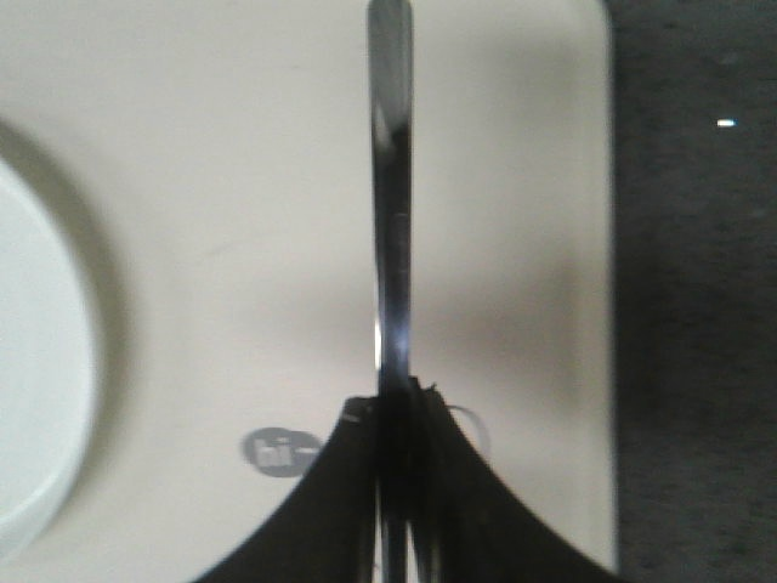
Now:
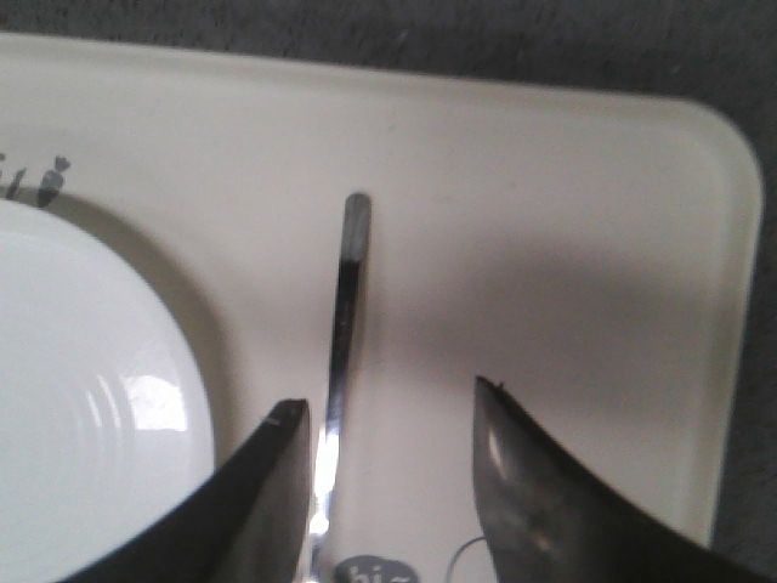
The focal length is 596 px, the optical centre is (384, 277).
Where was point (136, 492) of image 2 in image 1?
[39, 371]
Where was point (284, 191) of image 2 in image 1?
[156, 67]
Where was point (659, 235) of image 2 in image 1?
[538, 74]
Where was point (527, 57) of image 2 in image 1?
out of view
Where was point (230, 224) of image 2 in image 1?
[107, 104]
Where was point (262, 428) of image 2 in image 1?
on the gripper
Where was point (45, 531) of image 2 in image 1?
out of view
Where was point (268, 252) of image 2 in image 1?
[146, 129]
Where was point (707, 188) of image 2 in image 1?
[584, 17]
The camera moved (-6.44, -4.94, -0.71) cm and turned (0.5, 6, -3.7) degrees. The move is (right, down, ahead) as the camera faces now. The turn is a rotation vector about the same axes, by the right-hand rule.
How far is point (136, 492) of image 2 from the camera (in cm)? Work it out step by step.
In image 1: (39, 371)
Lens distortion: small
With the camera's turn undone = (39, 371) rotated by (-0.5, -6, 3.7) degrees = (-57, 357)
Shift in x = -57 - 136 = -193 px
Pixels from centre = -57 - 384 = -441 px
Depth = (focal length · move right - pixels from centre · move ahead) / shift = (596 · (-6.44) - (-441) · (-0.71)) / (-193) = (-3838.24 - 313.11) / (-193) = -4151.35 / (-193) = 21.5 cm
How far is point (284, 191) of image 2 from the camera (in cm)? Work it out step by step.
In image 1: (156, 67)
Lens distortion: small
With the camera's turn undone = (156, 67) rotated by (-0.5, -6, 3.7) degrees = (97, 46)
Shift in x = 97 - 284 = -187 px
Pixels from centre = 97 - 384 = -287 px
Depth = (focal length · move right - pixels from centre · move ahead) / shift = (596 · (-6.44) - (-287) · (-0.71)) / (-187) = (-3838.24 - 203.77) / (-187) = -4042.01 / (-187) = 21.6 cm
